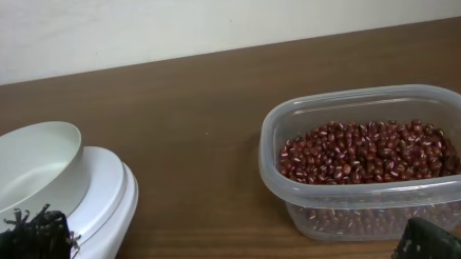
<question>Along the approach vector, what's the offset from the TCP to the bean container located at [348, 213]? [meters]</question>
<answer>about 0.105 m</answer>
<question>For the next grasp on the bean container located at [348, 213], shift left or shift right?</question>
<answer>right</answer>
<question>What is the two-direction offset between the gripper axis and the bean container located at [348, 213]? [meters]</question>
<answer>right by 0.072 m, then down by 0.087 m</answer>
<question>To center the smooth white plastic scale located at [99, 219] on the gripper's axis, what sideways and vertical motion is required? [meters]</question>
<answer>left by 0.114 m, then down by 0.127 m</answer>
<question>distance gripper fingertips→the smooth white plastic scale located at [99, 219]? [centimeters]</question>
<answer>about 22.2 cm</answer>
